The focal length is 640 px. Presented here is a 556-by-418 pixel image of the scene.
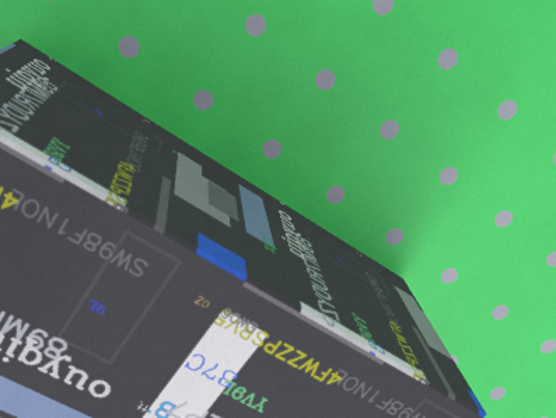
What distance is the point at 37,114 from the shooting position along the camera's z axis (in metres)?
0.125

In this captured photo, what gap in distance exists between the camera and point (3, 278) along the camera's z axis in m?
0.115

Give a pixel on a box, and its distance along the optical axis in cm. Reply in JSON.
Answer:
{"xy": [101, 361], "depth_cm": 12.4}

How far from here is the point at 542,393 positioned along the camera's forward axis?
225 millimetres

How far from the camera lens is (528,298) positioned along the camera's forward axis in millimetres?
209
